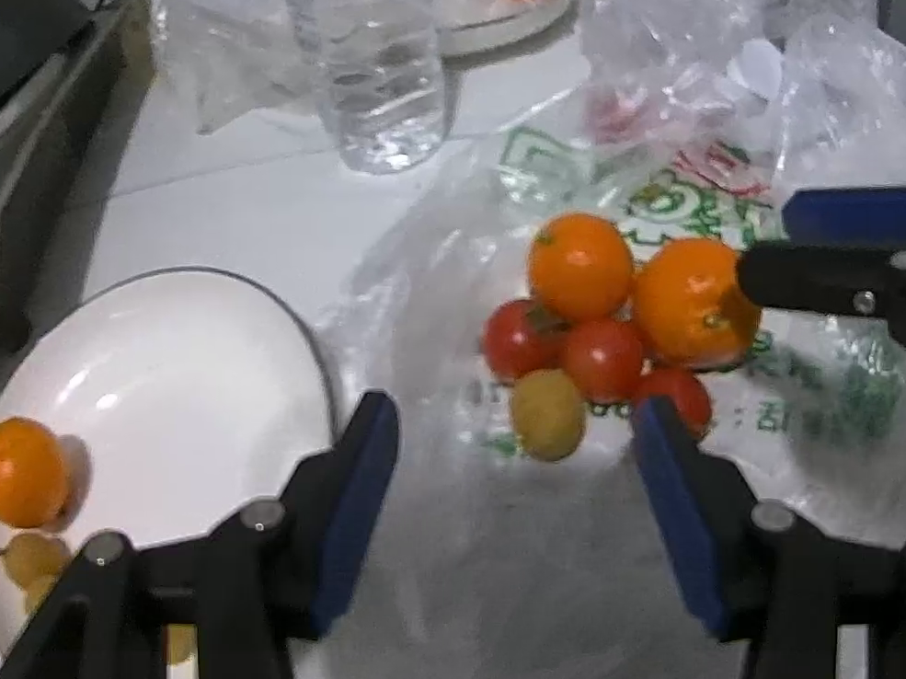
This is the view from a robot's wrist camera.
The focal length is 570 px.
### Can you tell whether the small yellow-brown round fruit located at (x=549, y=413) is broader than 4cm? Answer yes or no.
no

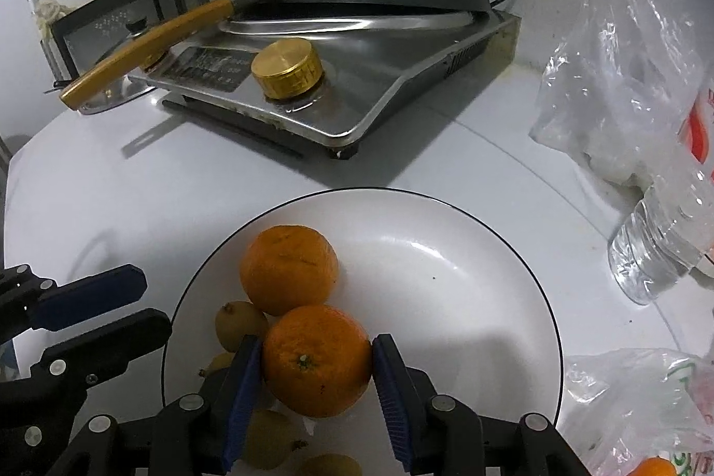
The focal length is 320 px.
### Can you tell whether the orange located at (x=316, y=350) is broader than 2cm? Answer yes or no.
yes

